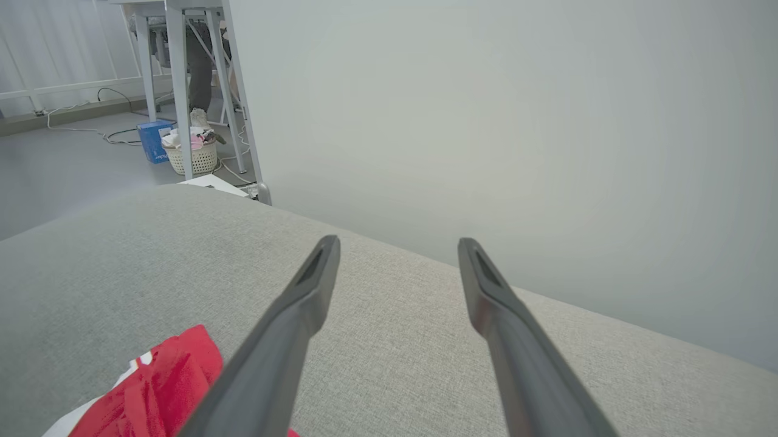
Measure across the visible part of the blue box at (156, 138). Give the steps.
Real size: about 22.0 cm
Endpoints: (154, 122), (160, 161)
Size in the image = sqrt((160 - 154)^2 + (161 - 122)^2) = 39 px
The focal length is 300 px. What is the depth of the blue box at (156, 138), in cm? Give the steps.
Distance = focal length * real size / size in the image = 300 * 22.0 / 39 = 169.2 cm
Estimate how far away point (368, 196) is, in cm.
68.5
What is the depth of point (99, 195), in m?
1.364
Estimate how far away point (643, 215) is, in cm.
42.8
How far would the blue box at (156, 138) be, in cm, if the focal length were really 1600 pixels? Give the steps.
Distance = focal length * real size / size in the image = 1600 * 22.0 / 39 = 902.6 cm
